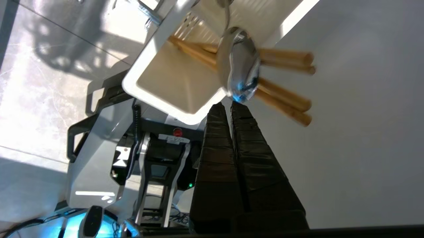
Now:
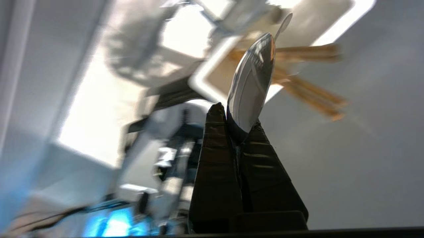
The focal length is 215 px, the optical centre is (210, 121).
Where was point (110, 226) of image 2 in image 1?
[69, 233]
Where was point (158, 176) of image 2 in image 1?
[114, 178]
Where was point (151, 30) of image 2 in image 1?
[88, 13]
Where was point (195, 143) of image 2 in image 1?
[151, 139]
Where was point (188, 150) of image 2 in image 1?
[144, 147]
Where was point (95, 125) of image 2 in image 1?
[32, 127]
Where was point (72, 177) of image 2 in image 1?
[11, 189]
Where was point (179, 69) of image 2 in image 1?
[125, 58]
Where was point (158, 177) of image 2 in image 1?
[114, 179]
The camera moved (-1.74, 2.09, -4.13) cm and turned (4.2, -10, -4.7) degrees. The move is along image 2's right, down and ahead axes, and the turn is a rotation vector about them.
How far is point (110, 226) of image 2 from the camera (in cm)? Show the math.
Same point in image 1: (69, 233)
Lens distortion: small
Corrected for the turn = (69, 233) rotated by (-4.2, 10, 4.7) degrees = (105, 232)
Disparity in y = 232 - 226 = 6 px, too small to triangulate
Depth ≈ 148.9 cm
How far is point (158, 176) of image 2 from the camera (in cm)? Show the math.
Same point in image 1: (114, 178)
Lens distortion: small
Corrected for the turn = (114, 178) rotated by (-4.2, 10, 4.7) degrees = (150, 185)
Disparity in y = 185 - 176 = 9 px, too small to triangulate
Depth ≈ 82.2 cm
